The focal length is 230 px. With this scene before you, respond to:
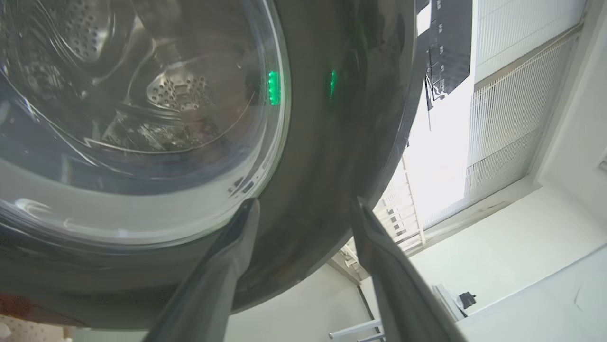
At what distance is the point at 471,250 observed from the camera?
6.213ft

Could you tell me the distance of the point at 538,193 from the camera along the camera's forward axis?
1919 millimetres

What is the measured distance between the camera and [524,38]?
1305 mm

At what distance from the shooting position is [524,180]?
6.717 feet

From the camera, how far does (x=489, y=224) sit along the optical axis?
1952 millimetres

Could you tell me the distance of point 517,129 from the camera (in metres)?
1.714

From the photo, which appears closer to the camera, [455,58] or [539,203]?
[455,58]

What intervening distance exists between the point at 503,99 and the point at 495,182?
87.2 centimetres

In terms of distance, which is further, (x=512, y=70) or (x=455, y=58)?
(x=512, y=70)

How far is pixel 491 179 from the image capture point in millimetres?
2004

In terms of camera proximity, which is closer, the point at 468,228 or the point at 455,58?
the point at 455,58

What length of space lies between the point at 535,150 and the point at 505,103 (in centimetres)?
72.8

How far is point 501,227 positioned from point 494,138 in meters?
0.772

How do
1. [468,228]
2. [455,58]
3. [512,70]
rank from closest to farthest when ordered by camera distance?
[455,58] → [512,70] → [468,228]

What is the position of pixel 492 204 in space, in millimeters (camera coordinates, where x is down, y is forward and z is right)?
(359, 2053, 1720)

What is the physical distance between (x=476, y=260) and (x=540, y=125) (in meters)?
1.170

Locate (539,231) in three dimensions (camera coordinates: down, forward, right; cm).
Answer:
(52.6, 174.0, 187.6)

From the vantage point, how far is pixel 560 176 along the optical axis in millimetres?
1817

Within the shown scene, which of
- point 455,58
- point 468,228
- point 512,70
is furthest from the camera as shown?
point 468,228

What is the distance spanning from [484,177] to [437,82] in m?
2.187

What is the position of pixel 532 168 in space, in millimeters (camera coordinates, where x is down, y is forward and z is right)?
(41, 2005, 2076)

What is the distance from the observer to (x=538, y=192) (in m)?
1.926

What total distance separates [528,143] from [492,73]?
87.2 cm
